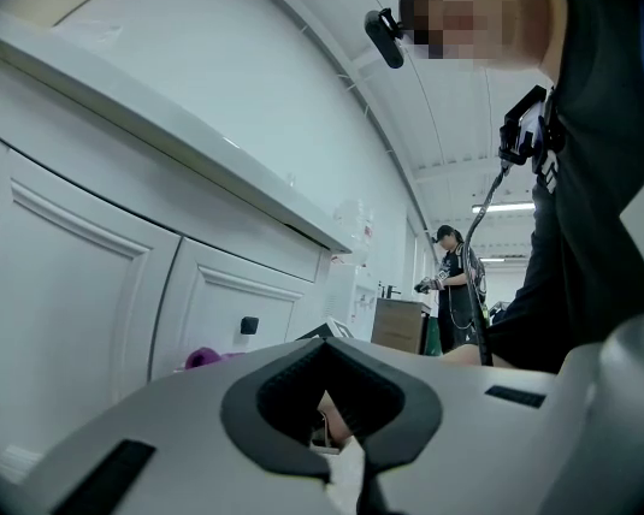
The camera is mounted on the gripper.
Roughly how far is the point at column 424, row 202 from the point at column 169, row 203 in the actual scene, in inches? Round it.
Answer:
159
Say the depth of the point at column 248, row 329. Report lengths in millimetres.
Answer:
283
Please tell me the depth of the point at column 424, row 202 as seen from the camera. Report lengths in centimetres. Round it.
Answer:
333
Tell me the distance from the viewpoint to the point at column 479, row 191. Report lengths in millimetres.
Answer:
2557
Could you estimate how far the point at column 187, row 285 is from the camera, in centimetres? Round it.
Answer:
22
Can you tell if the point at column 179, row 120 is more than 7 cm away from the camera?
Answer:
yes
